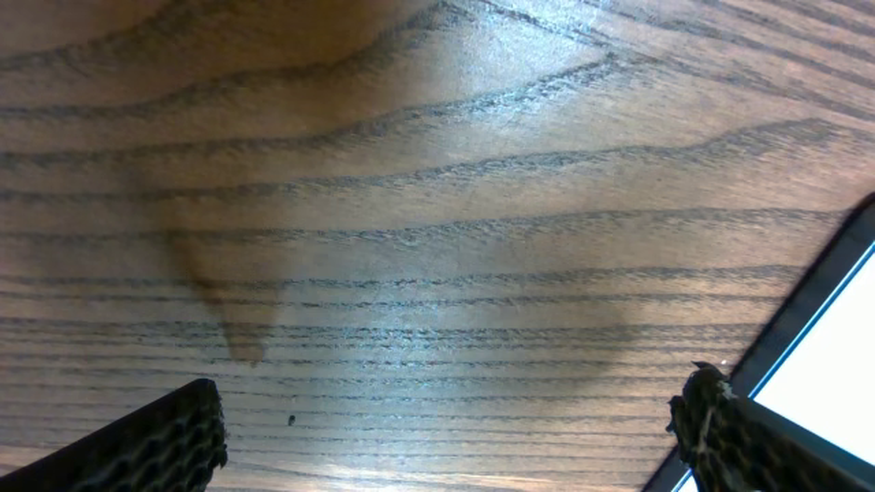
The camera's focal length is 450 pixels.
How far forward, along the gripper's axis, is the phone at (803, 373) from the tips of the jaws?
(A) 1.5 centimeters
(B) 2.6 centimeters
(B)
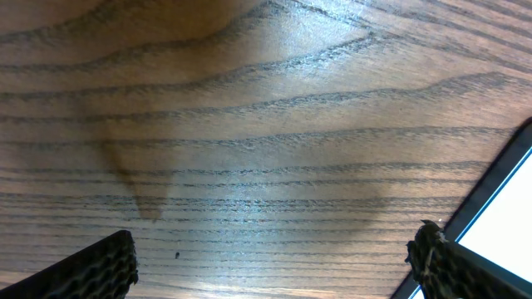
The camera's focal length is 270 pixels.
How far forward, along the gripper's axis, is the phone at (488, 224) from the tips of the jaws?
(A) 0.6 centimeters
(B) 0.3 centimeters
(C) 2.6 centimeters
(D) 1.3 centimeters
(C)
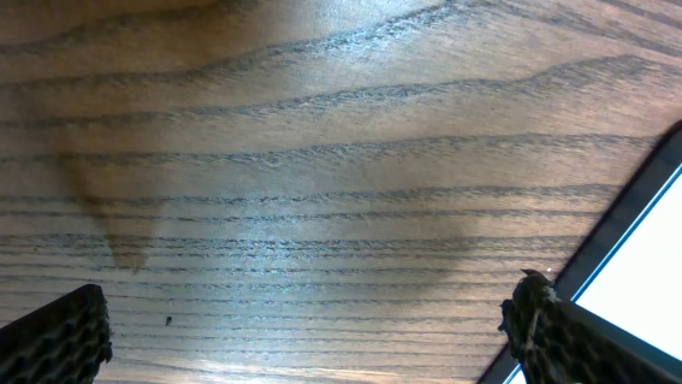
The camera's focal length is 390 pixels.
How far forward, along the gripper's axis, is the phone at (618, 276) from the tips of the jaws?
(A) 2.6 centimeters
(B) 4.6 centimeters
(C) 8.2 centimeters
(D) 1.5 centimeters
(A)
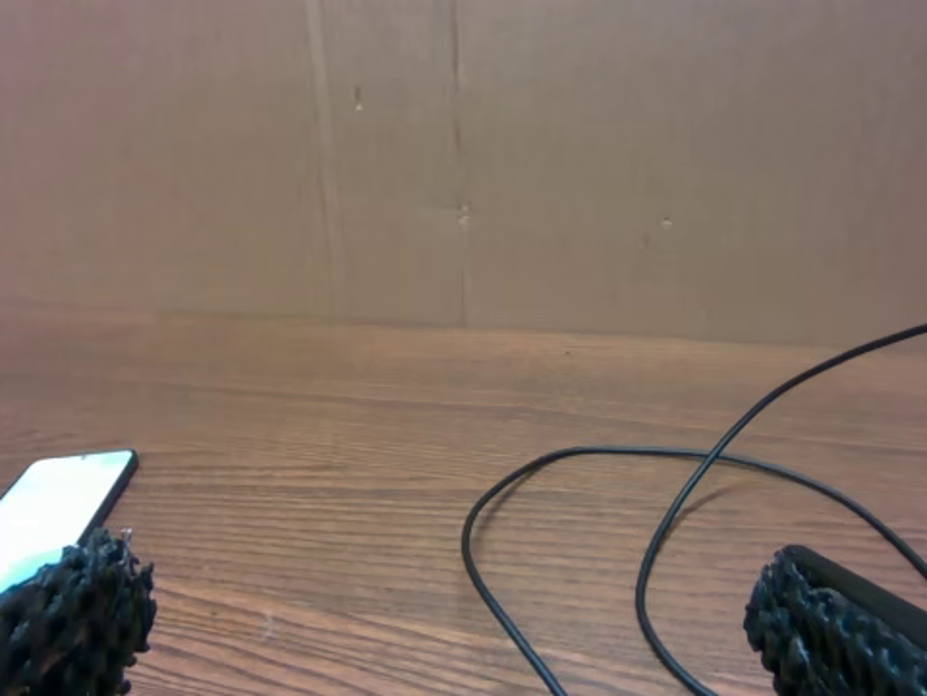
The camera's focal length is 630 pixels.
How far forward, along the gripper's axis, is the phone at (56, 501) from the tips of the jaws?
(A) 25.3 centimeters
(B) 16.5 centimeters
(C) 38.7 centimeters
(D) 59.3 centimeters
(A)
